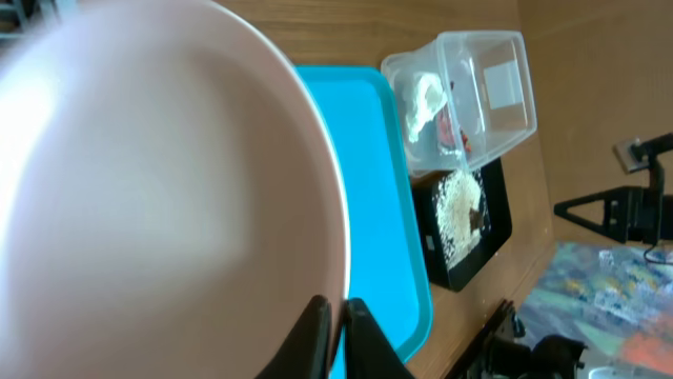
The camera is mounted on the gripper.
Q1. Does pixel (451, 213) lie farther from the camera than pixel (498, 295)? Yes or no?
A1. No

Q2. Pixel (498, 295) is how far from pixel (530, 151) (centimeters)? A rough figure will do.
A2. Roughly 42 centimetres in a straight line.

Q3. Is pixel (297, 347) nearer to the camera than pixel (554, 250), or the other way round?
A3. I'd say pixel (297, 347).

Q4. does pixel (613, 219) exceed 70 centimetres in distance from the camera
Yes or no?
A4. No

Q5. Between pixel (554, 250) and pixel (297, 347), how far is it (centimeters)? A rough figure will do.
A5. It's about 117 centimetres.

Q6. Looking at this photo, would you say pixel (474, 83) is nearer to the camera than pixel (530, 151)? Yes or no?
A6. Yes

